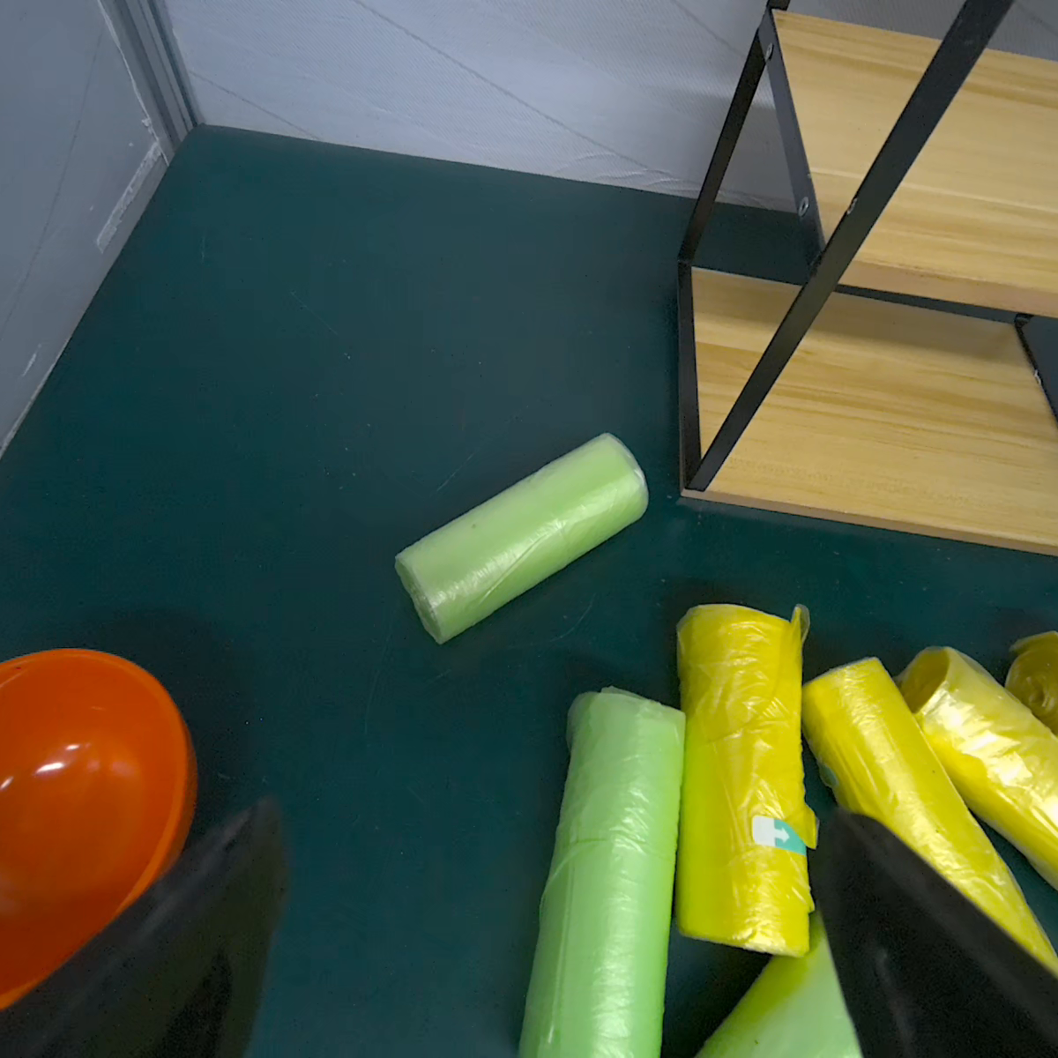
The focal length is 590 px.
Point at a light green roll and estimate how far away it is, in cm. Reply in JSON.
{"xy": [567, 509], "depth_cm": 31.3}
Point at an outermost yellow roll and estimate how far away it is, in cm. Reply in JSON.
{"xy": [749, 824], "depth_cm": 24.3}
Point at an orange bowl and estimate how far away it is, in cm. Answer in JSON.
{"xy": [14, 817], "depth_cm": 23.8}
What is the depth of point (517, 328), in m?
0.431
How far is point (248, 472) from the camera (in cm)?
35.0
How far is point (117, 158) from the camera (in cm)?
46.0
